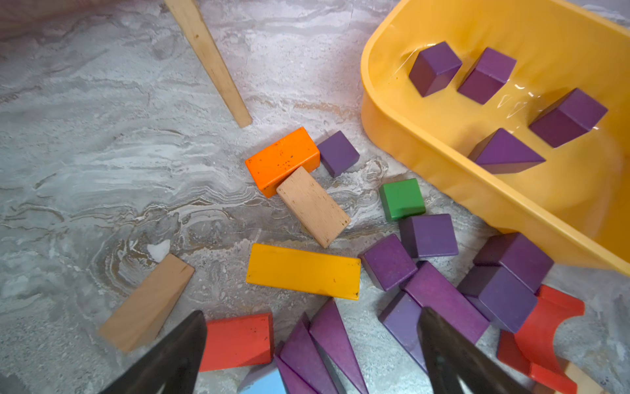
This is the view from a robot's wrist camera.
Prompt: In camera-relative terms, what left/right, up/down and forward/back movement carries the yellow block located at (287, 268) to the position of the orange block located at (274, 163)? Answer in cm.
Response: left 1 cm, then up 8 cm, then forward 1 cm

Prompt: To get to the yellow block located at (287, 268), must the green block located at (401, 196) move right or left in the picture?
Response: left

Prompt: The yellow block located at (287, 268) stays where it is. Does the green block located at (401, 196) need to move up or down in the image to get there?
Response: down

